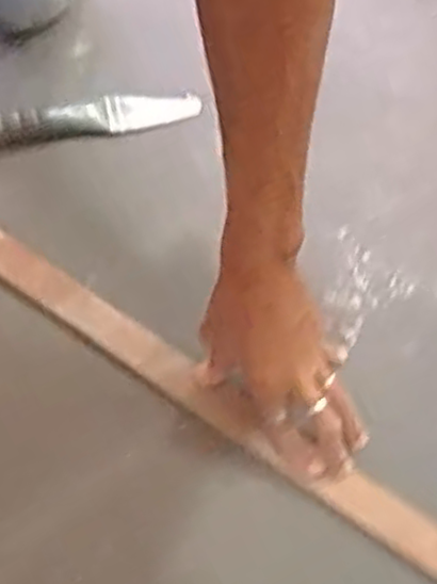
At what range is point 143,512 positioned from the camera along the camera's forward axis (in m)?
0.55

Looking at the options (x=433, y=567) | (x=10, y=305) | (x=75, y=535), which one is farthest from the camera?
(x=10, y=305)

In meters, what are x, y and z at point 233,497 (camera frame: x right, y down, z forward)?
(0.012, 0.157, 0.555)

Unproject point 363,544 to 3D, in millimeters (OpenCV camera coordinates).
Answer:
(107, 186, 525)

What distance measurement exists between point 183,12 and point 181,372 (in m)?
0.47

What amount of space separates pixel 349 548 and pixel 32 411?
0.26m

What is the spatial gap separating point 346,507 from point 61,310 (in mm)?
268

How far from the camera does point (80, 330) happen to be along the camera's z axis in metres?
0.59

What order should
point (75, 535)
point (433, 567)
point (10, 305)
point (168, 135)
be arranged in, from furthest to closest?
point (168, 135)
point (10, 305)
point (75, 535)
point (433, 567)

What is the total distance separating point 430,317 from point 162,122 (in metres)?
0.30

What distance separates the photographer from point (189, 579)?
529 millimetres

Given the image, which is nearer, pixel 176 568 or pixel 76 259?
pixel 176 568

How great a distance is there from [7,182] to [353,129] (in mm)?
310

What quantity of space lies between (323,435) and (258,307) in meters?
0.10

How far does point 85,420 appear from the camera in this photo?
0.57 m

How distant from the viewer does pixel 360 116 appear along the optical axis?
2.317 feet

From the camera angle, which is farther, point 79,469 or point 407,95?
point 407,95

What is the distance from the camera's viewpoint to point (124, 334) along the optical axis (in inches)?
22.93

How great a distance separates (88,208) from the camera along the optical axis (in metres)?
0.67

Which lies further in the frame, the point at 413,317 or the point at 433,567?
the point at 413,317

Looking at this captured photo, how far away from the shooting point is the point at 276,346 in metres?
0.50

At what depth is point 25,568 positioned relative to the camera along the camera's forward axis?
1.695ft

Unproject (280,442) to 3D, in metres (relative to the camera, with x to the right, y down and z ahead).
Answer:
(0.045, 0.109, 0.528)
